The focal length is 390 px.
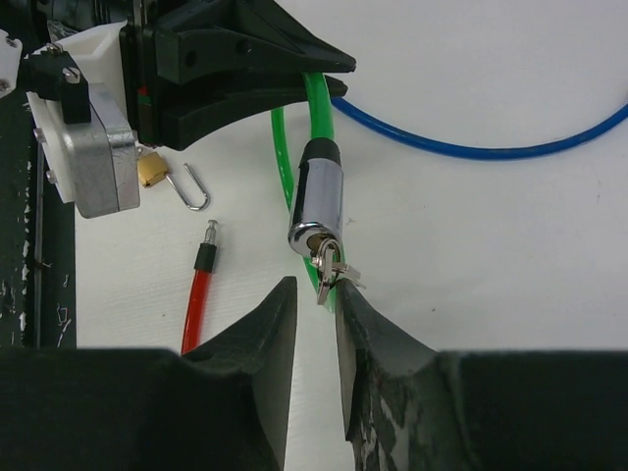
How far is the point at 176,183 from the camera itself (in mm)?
388

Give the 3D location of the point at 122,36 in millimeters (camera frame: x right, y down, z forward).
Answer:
(-84, -87, 162)

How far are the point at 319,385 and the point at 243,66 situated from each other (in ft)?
0.832

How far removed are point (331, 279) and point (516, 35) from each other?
46.9 centimetres

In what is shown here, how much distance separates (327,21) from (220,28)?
12.95 inches

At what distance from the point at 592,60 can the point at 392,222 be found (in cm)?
32.1

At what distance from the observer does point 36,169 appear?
1.300 feet

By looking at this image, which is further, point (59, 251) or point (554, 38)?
point (554, 38)

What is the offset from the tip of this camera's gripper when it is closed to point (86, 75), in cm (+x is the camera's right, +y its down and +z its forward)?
(-9.3, -8.5, 0.4)

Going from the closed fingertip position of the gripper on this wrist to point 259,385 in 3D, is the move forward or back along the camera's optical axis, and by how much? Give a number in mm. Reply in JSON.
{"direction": "back", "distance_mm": 96}

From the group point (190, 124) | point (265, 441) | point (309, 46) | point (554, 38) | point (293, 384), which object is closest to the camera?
point (265, 441)

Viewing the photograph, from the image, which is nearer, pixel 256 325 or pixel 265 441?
pixel 265 441

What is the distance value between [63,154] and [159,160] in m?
0.259

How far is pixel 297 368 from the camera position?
332 mm

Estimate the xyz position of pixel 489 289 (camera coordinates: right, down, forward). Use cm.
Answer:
(16.0, 4.7, 35.6)

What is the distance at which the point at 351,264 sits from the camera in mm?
362

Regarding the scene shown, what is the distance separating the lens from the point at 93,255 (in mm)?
363

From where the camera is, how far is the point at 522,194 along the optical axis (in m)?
0.388

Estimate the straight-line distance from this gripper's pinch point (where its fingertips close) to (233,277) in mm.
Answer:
223

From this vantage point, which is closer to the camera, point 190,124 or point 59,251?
point 190,124

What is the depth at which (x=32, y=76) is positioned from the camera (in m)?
0.131

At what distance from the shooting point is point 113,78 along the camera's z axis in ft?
0.550

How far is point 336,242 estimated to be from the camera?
0.145 meters

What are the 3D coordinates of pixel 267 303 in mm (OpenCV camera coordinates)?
(-15, 19, 114)

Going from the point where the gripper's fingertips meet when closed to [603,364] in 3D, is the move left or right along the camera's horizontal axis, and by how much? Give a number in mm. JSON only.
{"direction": "right", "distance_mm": 26}

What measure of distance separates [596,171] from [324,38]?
33.3 cm

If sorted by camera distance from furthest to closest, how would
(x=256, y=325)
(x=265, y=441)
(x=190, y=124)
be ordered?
(x=190, y=124) > (x=256, y=325) > (x=265, y=441)
